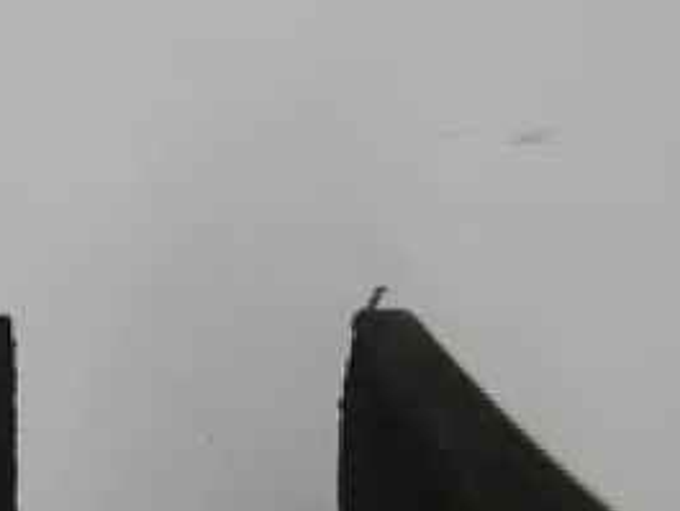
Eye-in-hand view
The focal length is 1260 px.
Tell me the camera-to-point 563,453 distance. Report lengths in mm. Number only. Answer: 328
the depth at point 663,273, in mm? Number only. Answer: 356
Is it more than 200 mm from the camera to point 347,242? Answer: Yes.
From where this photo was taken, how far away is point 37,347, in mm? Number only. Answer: 318
